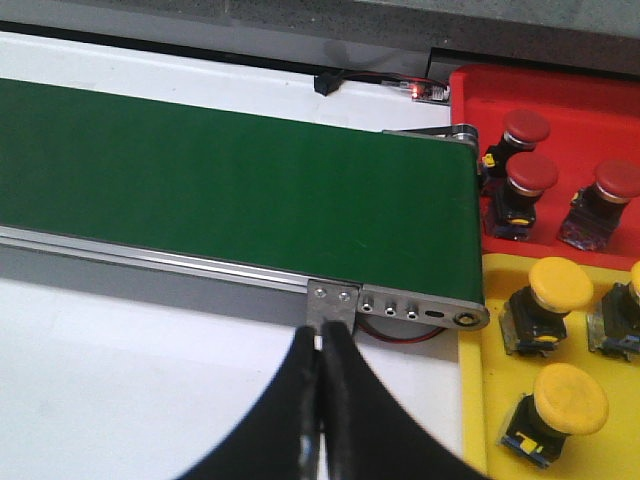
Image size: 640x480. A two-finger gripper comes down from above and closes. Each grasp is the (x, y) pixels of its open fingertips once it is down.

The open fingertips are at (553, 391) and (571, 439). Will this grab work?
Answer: No

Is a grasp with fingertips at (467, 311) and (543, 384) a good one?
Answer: No

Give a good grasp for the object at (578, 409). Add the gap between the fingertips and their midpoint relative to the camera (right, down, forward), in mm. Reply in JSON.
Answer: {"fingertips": [[511, 372], [594, 461]], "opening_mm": 60, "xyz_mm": [130, 106, 282]}

